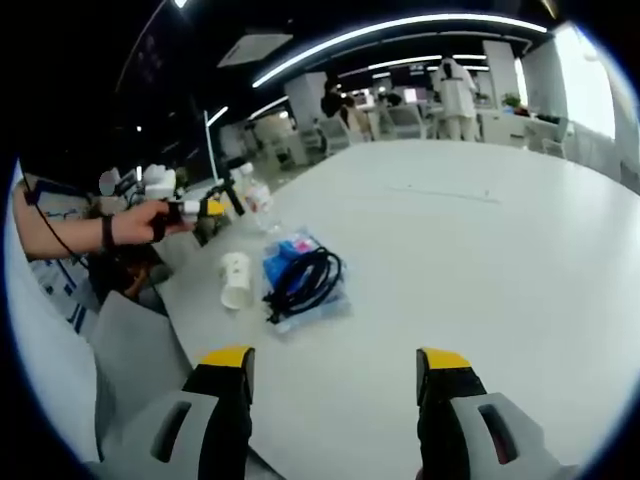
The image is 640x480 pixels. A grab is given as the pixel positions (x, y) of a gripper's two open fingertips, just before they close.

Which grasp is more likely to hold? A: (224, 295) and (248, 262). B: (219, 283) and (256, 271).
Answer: B

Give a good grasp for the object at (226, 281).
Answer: [[219, 284], [255, 272]]

